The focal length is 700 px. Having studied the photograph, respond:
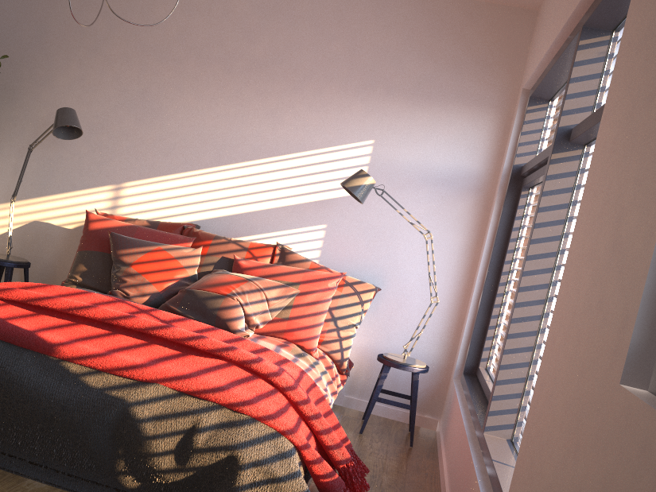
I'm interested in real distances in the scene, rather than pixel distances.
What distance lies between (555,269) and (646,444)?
79.6 inches

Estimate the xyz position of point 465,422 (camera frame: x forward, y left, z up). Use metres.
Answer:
(3.54, -0.69, -0.89)

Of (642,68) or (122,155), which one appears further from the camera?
(122,155)

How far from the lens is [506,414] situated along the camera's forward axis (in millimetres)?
3126

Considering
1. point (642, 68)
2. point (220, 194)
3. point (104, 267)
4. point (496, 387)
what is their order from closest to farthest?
point (642, 68), point (496, 387), point (104, 267), point (220, 194)

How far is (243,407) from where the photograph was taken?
9.06 ft

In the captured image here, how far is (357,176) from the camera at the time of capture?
4.36 metres

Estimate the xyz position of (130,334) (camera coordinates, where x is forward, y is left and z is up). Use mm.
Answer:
(3128, 892, -398)

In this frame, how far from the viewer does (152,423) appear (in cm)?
271

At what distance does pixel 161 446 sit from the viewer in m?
2.68

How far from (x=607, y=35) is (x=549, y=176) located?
0.64 meters

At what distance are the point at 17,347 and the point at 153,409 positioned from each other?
670 millimetres

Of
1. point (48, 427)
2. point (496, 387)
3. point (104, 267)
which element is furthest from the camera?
point (104, 267)

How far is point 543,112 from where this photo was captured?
4536 mm

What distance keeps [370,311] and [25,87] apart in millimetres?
3078

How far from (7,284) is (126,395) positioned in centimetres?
123

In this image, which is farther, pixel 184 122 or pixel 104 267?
pixel 184 122

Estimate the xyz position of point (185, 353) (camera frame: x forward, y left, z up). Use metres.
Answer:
(3.07, 0.63, -0.47)

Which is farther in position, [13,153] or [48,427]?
[13,153]

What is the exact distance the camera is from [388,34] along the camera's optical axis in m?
4.91

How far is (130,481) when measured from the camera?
271cm

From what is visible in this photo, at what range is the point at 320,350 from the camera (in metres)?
4.38

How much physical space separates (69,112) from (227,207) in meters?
1.24
